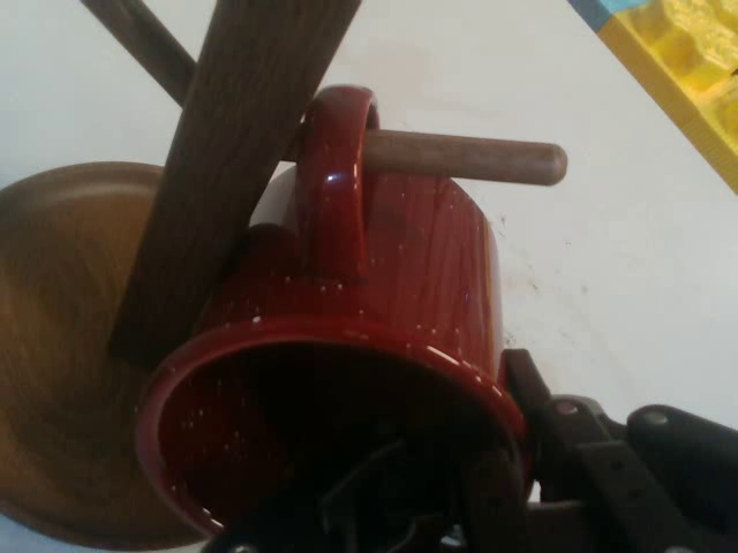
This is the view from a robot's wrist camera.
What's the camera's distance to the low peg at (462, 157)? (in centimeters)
Roughly 16.1 centimeters.
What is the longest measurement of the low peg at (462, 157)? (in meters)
It's 0.046 meters long.
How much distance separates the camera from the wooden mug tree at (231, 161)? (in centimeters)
Roughly 15.8 centimeters from the viewpoint.
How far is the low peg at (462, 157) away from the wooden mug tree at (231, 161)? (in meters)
They're about 0.053 meters apart.
